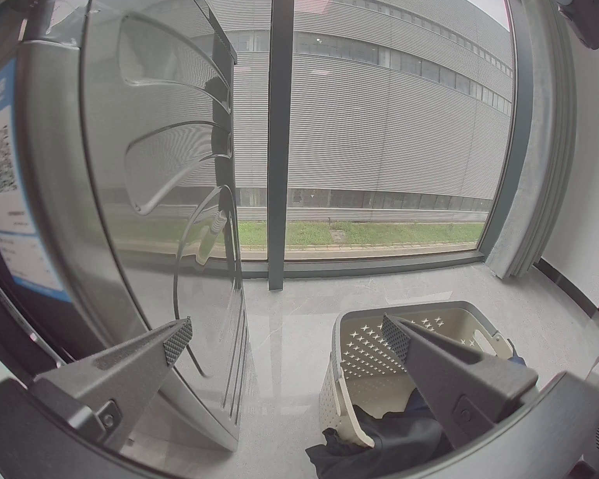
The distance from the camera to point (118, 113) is 6.9 cm.
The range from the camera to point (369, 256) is 110.1 cm.
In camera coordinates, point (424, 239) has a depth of 111.2 cm.
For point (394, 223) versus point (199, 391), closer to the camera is point (199, 391).
